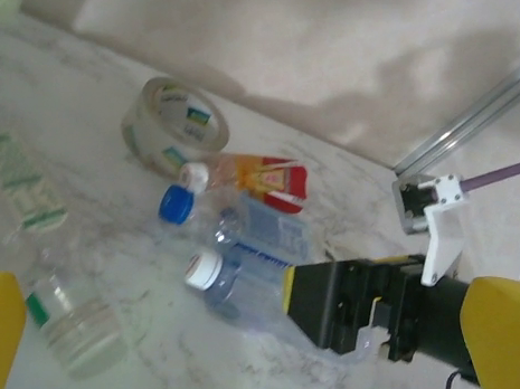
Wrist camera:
When carrying the tape roll past obstacles, does the arm need more clearance than with the white cap @ (206, 264)?

yes

If a robot planned a grasp for the white cap @ (206, 264) assuming it was the size of the tape roll, would it underestimate or overestimate the object's width?

overestimate

Suppose you tipped the photo onto its side so its top edge faced right. Which of the white cap @ (206, 264) or the tape roll would sit nearer the left edge?

the white cap

